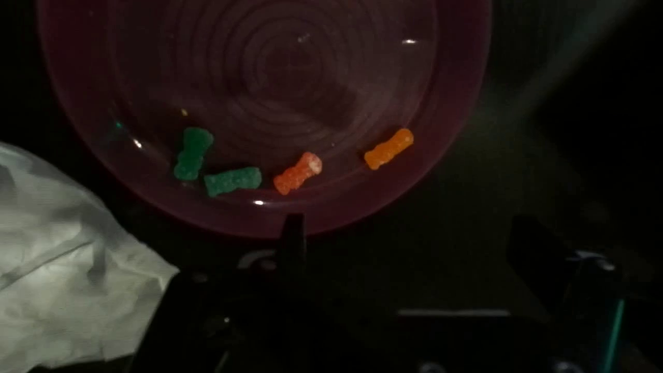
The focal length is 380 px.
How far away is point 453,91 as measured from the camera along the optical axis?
0.203 m

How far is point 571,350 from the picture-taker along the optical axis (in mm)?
73

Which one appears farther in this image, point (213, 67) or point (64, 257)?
point (64, 257)

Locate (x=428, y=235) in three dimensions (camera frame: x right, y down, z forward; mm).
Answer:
(69, 35, 279)

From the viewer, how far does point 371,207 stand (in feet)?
0.705

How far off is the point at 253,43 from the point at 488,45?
0.385 feet

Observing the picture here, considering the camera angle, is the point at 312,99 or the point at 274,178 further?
the point at 274,178

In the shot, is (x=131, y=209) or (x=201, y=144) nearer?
(x=201, y=144)

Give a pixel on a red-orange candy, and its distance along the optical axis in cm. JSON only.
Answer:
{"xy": [298, 173], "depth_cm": 20.9}

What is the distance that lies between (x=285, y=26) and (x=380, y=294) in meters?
0.218

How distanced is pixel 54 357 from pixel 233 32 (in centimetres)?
24.9

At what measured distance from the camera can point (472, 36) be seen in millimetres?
190

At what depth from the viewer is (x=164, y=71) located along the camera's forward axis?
0.168 meters

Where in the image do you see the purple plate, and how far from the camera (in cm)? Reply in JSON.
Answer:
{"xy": [456, 119], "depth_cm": 20.9}

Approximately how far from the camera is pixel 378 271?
28.9cm

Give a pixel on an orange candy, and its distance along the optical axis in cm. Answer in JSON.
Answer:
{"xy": [388, 148], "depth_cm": 21.1}

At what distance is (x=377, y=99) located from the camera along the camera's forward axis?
20.1 centimetres

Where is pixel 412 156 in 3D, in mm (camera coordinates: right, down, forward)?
(45, -18, 216)

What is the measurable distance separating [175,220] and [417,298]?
0.205 metres

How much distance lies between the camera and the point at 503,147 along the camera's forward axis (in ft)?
0.806
